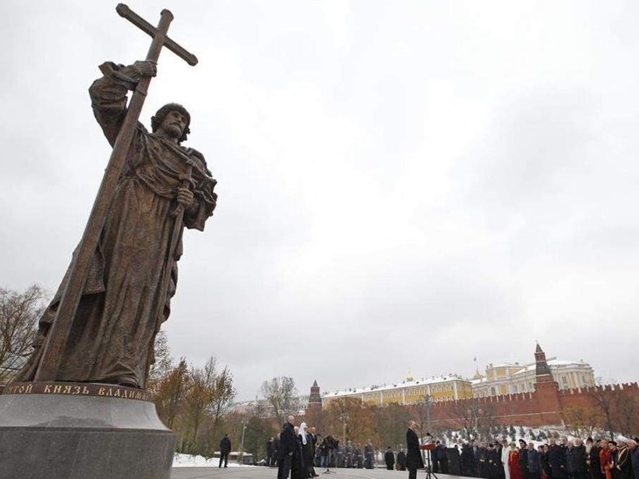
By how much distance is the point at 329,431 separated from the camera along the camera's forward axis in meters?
64.0

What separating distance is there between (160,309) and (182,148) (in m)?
1.98

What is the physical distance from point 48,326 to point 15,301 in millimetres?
33234

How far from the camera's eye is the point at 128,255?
14.4 feet

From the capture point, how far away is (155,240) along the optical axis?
15.1 feet

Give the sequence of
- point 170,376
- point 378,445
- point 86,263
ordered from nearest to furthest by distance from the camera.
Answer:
point 86,263 → point 170,376 → point 378,445

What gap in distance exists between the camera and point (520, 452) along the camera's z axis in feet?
51.0

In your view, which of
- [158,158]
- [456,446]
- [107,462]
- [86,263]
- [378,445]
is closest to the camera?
[107,462]

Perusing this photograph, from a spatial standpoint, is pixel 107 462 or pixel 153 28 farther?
pixel 153 28

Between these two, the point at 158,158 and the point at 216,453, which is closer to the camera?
the point at 158,158

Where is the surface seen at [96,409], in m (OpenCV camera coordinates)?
(-1.65, 1.28, 3.35)

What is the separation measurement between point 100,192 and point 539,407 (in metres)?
80.8

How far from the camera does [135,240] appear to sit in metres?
4.47

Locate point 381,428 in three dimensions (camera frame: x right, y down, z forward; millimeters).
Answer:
(8932, 26823, 59203)

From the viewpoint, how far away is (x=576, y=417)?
2226 inches

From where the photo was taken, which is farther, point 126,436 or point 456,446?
point 456,446

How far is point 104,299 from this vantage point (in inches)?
163

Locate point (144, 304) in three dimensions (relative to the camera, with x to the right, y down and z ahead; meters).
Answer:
(-1.69, 0.64, 4.34)

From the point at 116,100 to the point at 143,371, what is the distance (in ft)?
8.95

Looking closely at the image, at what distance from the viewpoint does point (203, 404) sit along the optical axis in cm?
3427

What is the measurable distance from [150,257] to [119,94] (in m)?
1.67

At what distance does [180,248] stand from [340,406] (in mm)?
60230

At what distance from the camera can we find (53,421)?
3.11m
